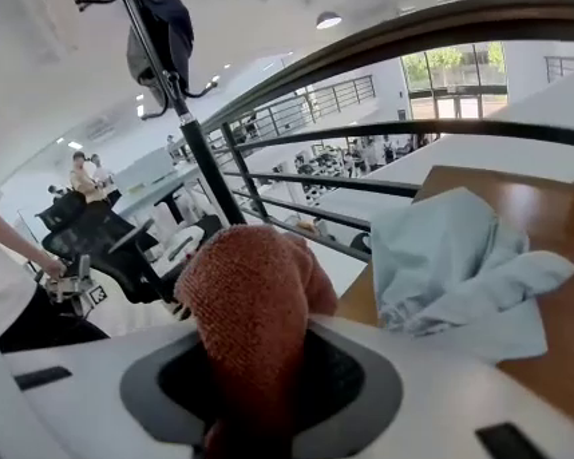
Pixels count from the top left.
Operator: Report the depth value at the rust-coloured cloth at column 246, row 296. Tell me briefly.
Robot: In camera coordinates, the rust-coloured cloth at column 246, row 296 has a depth of 7 cm.
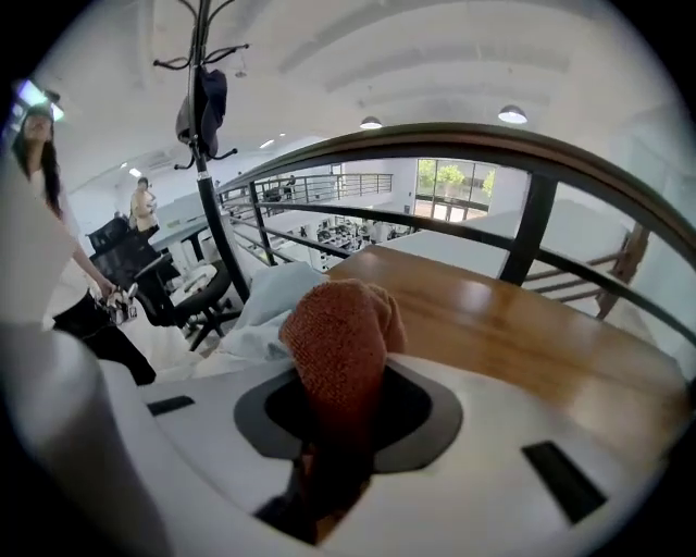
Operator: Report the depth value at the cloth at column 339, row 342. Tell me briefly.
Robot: In camera coordinates, the cloth at column 339, row 342 has a depth of 7 cm.
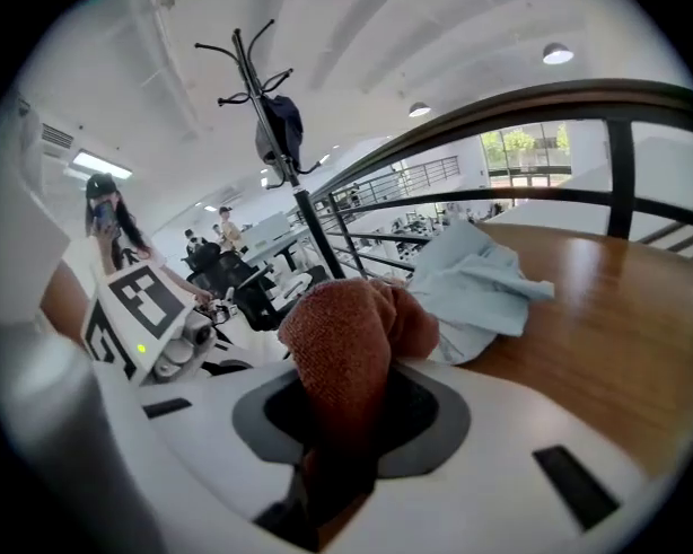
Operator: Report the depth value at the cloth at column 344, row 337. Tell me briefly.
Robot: In camera coordinates, the cloth at column 344, row 337 has a depth of 7 cm.
